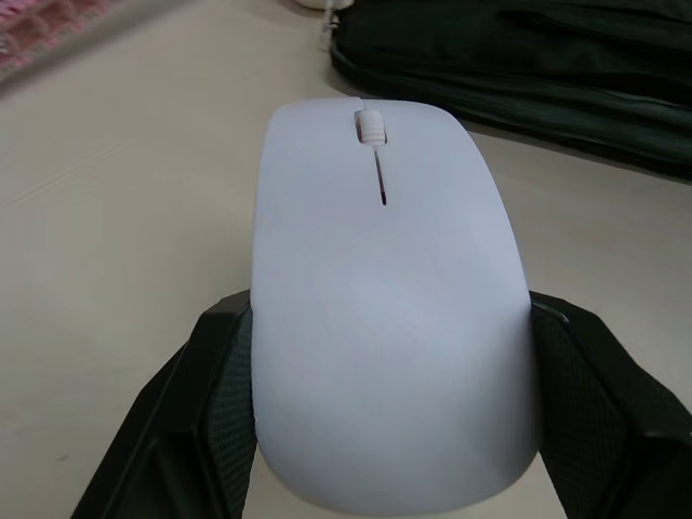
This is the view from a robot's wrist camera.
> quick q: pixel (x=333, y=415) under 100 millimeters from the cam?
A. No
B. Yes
B.
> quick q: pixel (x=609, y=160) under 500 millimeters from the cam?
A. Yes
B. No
A.
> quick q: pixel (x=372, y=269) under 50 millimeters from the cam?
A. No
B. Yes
A.
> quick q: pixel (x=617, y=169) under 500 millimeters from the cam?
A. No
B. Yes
B.
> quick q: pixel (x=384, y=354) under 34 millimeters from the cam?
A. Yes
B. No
B.
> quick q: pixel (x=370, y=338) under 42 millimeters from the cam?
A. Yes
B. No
B.
